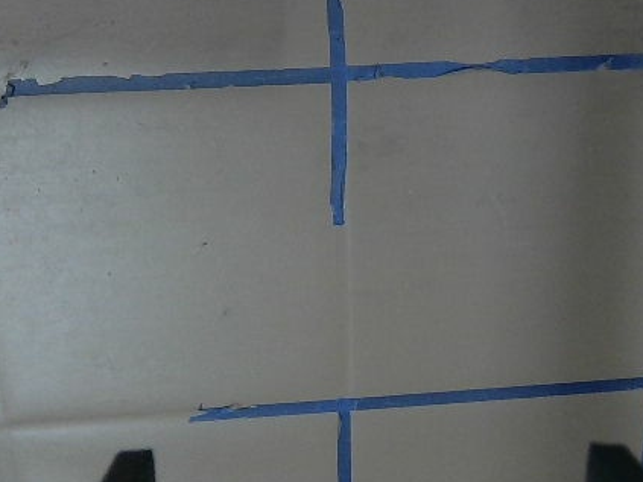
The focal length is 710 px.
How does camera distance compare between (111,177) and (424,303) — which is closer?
(111,177)

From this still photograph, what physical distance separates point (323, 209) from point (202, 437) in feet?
0.630

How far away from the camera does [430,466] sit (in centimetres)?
54.8

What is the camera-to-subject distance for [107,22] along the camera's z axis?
433 millimetres

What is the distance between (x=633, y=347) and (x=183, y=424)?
337 mm

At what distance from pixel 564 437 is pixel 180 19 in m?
0.415

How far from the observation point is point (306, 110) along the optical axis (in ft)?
1.509

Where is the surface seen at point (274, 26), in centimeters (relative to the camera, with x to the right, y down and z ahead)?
(-3.0, -13.6, 44.2)

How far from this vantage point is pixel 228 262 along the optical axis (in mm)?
486

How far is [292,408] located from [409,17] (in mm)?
287

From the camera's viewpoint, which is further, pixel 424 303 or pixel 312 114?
pixel 424 303

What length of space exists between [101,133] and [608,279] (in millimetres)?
368

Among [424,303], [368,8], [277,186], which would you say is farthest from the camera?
[424,303]

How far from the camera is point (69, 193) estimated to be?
463 mm

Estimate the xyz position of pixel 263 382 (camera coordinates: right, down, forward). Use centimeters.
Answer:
(-4.2, 10.2, 51.5)

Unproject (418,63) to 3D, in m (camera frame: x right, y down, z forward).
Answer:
(0.063, -0.116, 0.457)

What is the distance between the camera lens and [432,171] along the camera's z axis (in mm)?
479

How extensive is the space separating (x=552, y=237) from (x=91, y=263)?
1.048 feet

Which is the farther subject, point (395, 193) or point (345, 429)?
point (345, 429)

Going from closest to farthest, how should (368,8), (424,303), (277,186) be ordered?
(368,8), (277,186), (424,303)

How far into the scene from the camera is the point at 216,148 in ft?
1.516

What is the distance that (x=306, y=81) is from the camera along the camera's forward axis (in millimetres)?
454

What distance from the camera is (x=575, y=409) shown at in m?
0.544
